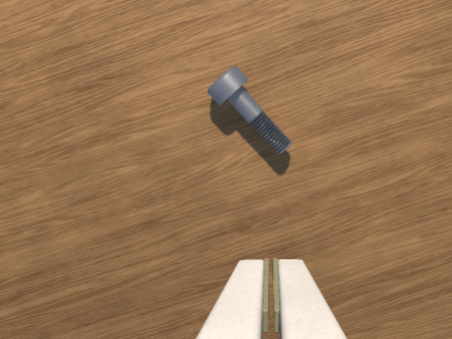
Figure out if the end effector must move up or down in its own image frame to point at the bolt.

up

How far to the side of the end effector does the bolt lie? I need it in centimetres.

left: 2.2

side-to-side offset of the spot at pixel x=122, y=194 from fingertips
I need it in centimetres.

left: 16.0

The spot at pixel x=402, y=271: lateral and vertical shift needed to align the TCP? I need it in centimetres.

right: 15.3 and down: 16.8

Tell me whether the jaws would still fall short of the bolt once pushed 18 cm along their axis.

Yes.

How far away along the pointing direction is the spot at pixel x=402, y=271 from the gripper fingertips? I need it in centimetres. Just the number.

32.9

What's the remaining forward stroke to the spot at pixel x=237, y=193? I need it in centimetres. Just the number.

32.5

